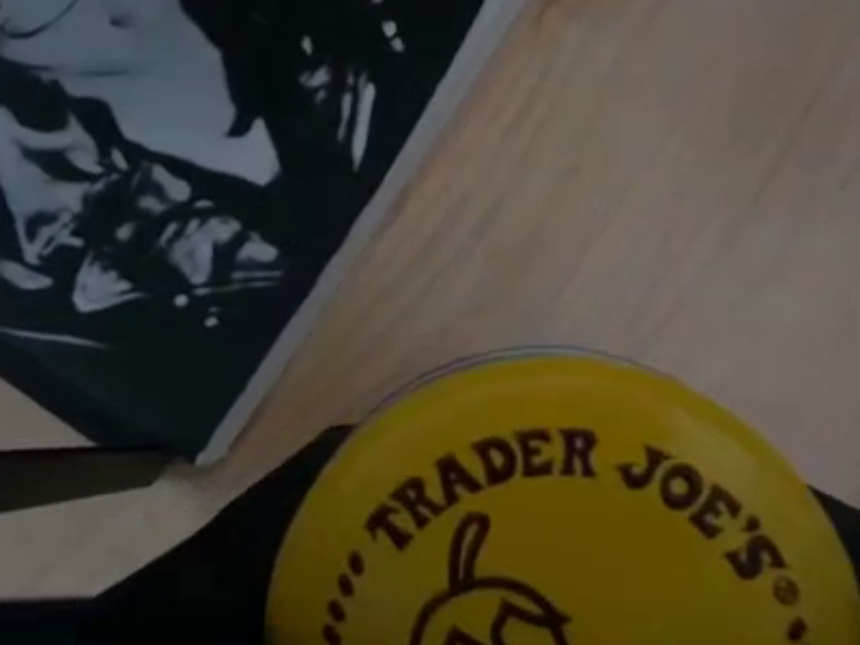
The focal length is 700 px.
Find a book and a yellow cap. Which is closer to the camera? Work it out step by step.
Book: at (102, 134), depth: about 14.9 cm
Yellow cap: at (562, 555), depth: about 5.4 cm
Comparison: 5.4 < 14.9
Closer: yellow cap
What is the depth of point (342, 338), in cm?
16.2
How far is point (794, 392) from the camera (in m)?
0.16
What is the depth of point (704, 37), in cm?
17.2
